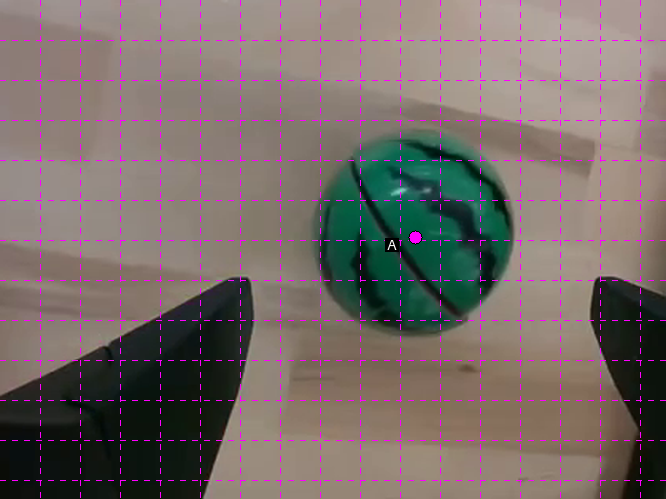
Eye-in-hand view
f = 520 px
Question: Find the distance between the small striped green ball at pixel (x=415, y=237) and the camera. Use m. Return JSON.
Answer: {"answer_m": 0.136}

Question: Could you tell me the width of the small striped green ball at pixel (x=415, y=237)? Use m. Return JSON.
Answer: {"answer_m": 0.056}

